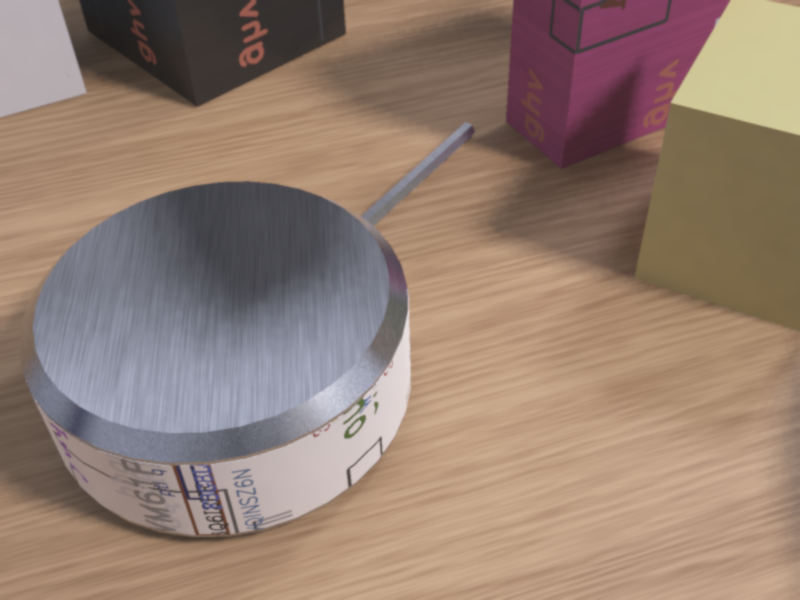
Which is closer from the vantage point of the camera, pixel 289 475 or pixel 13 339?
pixel 289 475

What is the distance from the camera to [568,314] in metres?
0.246

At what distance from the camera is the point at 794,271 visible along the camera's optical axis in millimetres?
229

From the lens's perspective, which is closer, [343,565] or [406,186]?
[343,565]

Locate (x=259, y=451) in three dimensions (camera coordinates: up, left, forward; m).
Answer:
(-0.029, 0.027, 0.180)

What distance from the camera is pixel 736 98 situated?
0.709 ft

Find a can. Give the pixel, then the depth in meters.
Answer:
[221,356], 0.192 meters

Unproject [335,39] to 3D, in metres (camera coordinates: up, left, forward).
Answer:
(0.096, 0.024, 0.348)

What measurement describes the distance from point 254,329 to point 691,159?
0.110 metres

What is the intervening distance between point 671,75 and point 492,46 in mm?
77

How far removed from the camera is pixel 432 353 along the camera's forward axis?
23.8 centimetres

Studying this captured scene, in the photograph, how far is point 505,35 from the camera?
0.346 metres

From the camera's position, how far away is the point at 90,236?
0.721ft

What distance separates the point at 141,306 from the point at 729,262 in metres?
0.143

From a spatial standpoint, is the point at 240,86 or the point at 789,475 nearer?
the point at 789,475

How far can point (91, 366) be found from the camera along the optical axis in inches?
7.54

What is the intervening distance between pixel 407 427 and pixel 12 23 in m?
0.188

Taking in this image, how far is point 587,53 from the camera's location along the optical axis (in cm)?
26.2
